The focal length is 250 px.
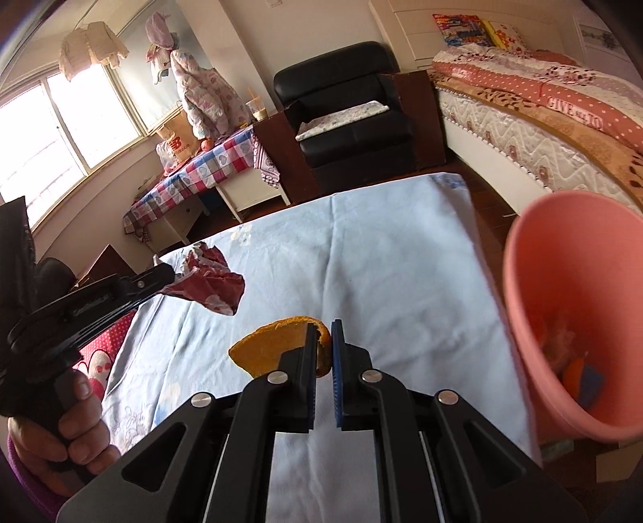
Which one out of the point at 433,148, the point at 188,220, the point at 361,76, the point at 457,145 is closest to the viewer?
the point at 457,145

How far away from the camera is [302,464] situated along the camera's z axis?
0.13m

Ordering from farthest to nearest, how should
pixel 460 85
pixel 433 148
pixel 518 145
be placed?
pixel 433 148
pixel 460 85
pixel 518 145

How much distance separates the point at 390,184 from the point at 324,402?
252 millimetres

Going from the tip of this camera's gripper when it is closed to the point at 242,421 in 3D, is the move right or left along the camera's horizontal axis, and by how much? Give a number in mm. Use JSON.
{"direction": "left", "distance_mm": 24}

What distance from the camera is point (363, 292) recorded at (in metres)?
0.22

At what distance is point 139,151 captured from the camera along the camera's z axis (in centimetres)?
158.1

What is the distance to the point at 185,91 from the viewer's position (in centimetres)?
109.5

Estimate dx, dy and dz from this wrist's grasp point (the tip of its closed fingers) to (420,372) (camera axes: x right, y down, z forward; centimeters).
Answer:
(6.5, 3.7, 1.9)

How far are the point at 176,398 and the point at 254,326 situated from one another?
126 millimetres

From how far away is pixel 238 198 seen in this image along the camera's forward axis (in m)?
1.46

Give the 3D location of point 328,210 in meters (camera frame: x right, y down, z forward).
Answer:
(0.007, -0.070, 0.312)

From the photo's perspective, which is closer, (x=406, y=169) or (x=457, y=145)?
(x=457, y=145)

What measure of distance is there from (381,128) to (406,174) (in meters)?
0.29

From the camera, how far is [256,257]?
0.32 metres

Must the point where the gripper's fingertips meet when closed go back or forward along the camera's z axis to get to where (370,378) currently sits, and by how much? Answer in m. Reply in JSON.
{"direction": "back", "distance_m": 0.051}

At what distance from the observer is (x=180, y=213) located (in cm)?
164.9

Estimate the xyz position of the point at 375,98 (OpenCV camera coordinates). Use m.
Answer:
(0.329, -1.033, 1.260)

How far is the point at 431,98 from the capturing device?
2.969 feet

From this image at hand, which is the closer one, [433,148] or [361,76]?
[433,148]

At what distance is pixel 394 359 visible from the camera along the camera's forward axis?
0.16 meters

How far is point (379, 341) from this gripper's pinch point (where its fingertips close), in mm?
67

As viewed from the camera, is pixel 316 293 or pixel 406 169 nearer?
pixel 316 293

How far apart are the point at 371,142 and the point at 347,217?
38.15 inches

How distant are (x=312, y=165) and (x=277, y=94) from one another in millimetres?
736

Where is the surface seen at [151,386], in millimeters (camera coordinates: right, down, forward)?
(-216, 153, 228)

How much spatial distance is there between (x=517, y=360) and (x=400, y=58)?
1823mm
